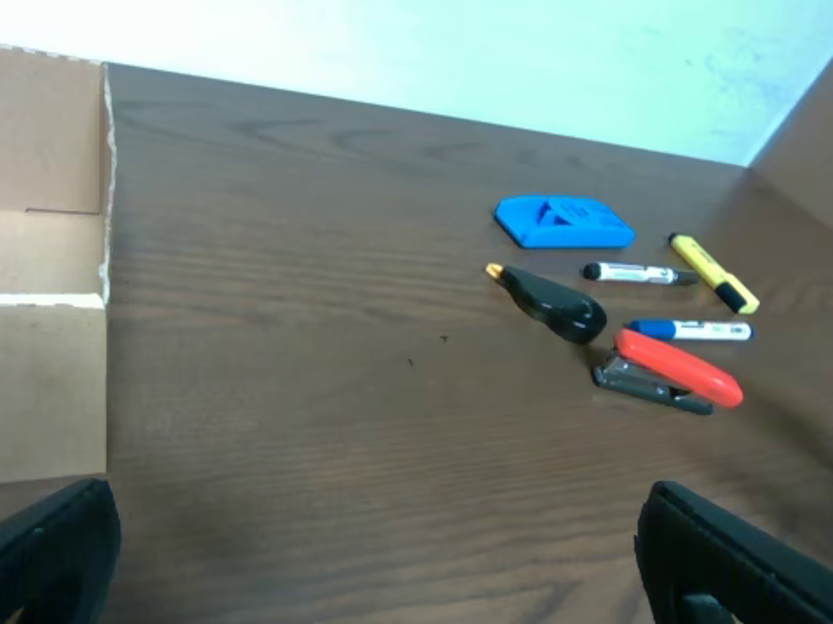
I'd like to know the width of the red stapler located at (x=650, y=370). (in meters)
About 0.040 meters, judging by the image.

